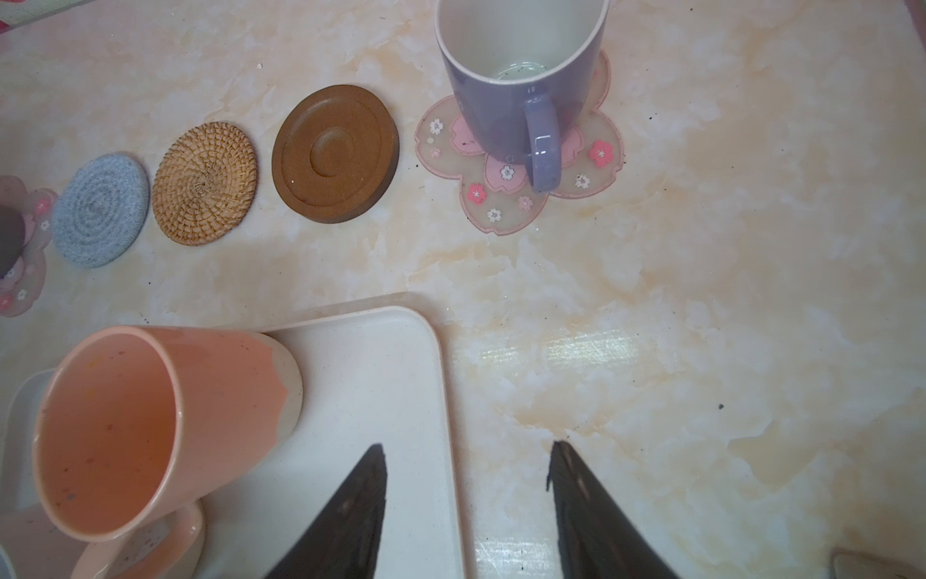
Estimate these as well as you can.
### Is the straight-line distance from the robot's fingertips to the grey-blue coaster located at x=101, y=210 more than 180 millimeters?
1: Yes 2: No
1

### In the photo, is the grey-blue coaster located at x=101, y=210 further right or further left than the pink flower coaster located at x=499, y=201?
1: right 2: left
2

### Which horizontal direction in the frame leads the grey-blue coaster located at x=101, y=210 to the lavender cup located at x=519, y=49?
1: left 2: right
2

